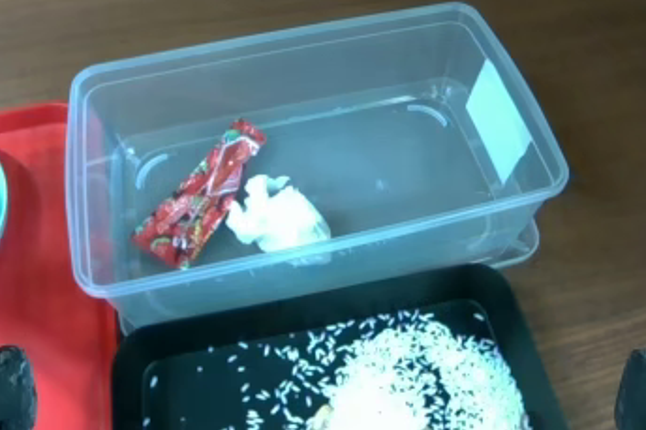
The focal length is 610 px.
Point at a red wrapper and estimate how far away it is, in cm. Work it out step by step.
Location: (173, 233)
Endpoints: (156, 254), (264, 136)
Span in pixels = √((264 - 156)² + (254 - 136)²) = 160 px
Physical span ≈ 12.8 cm
Distance = focal length · physical span / span in pixels = 610 · 12.8 / 160 = 48.8 cm
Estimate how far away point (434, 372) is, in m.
0.415
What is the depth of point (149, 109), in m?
0.482
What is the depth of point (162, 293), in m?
0.366
